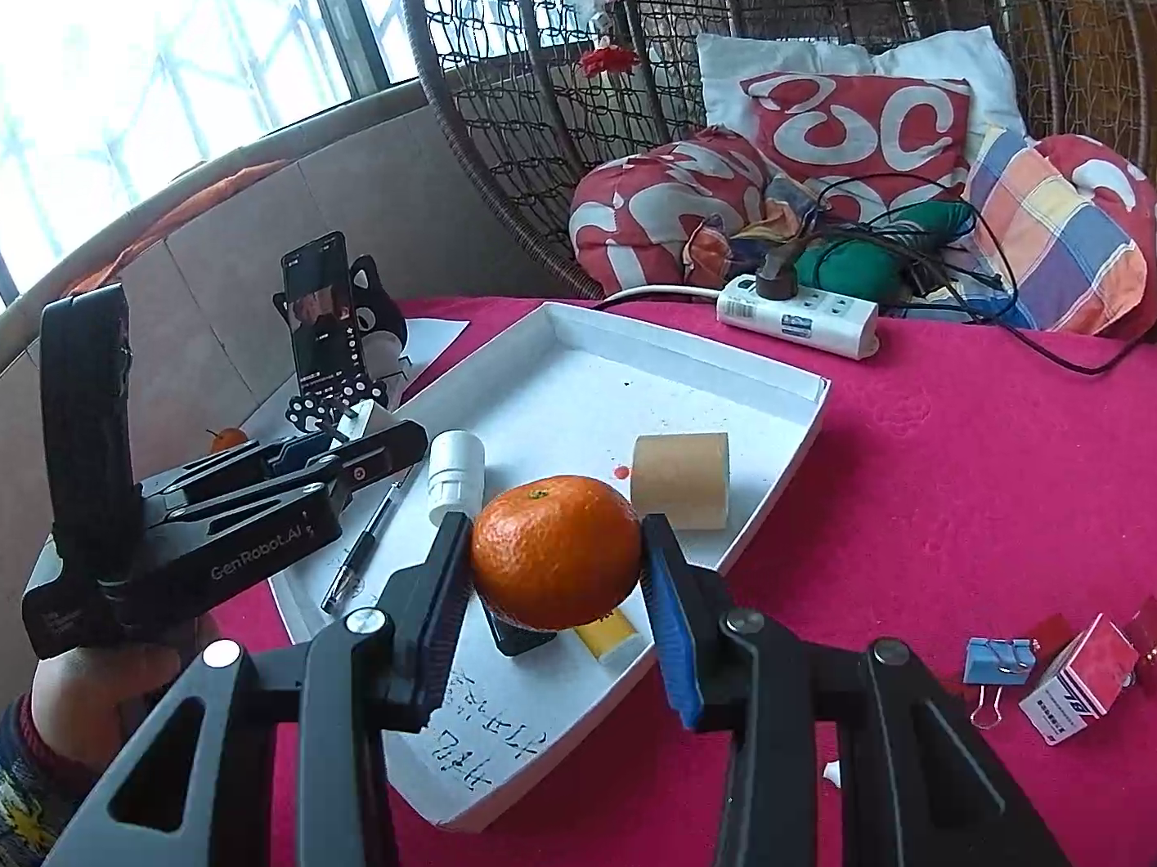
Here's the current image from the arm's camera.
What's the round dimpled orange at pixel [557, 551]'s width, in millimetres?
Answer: about 37 mm
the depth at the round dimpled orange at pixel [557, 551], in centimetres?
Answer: about 9.9 cm
